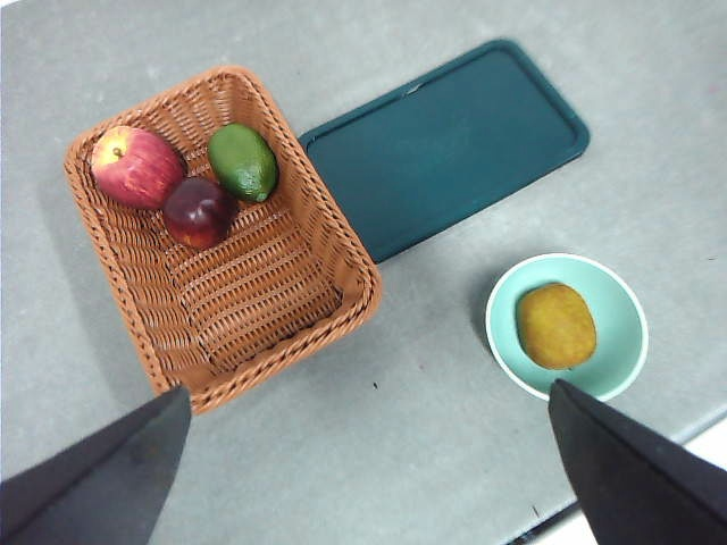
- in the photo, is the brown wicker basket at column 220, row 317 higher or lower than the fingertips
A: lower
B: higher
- B
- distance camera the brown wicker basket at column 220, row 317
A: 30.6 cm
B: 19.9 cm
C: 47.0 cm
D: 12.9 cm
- C
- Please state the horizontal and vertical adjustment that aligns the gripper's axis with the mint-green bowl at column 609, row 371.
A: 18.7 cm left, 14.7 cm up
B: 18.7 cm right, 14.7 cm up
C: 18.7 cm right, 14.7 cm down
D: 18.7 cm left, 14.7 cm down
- C
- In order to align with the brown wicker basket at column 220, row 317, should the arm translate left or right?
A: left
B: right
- A
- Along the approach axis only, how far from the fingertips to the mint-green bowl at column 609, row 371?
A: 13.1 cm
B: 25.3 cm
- B
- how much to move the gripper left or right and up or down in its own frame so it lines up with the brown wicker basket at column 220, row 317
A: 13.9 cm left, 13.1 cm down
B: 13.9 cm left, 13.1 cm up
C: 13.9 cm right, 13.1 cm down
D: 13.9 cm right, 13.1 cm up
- A
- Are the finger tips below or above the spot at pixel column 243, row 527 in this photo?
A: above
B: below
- A
